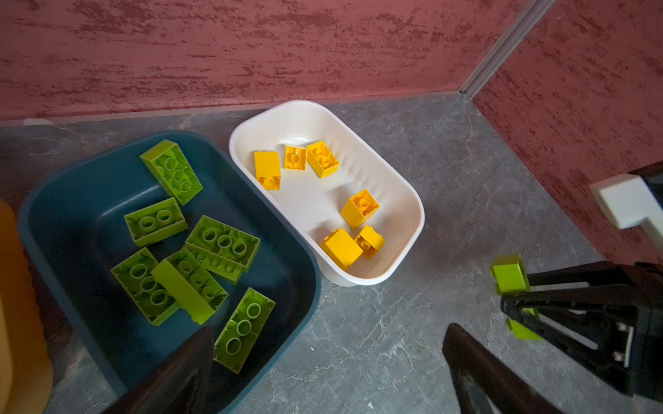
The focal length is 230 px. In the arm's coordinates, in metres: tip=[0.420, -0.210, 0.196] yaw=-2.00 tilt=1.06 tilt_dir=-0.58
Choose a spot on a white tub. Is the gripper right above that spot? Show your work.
White tub: pixel (413, 200)
Spot straight below the gripper: (281, 357)
Error right in the picture ≈ 0.153 m
Error up in the picture ≈ 0.167 m
Picture right, in the arm's axes = (cos(yaw), sin(yaw)) = (cos(-2.00), sin(-2.00)) = (-0.416, -0.909)
Picture up, in the arm's axes = (-sin(yaw), cos(yaw)) = (0.909, -0.416)
Move = error right × picture right + error up × picture up = 0.153 × (-0.416, -0.909) + 0.167 × (0.909, -0.416) = (0.088, -0.209) m
New position = tip + move = (0.420, -0.210) + (0.088, -0.209) = (0.508, -0.419) m
Length of the move = √(0.088² + (-0.209)²) = 0.227 m
Lined up (within 0.02 m)? 0.227 ≥ 0.02, so no
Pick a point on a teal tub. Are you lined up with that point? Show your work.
Teal tub: pixel (312, 279)
Spot straight below the gripper: (281, 357)
Error right in the picture ≈ 0.020 m
Error up in the picture ≈ 0.061 m
Picture right, in the arm's axes = (cos(yaw), sin(yaw)) = (cos(-2.00), sin(-2.00)) = (-0.416, -0.909)
Picture up, in the arm's axes = (-sin(yaw), cos(yaw)) = (0.909, -0.416)
Move = error right × picture right + error up × picture up = 0.020 × (-0.416, -0.909) + 0.061 × (0.909, -0.416) = (0.047, -0.044) m
New position = tip + move = (0.420, -0.210) + (0.047, -0.044) = (0.467, -0.254) m
Length of the move = √(0.047² + (-0.044)²) = 0.064 m
Lined up (within 0.02 m)? 0.064 ≥ 0.02, so no
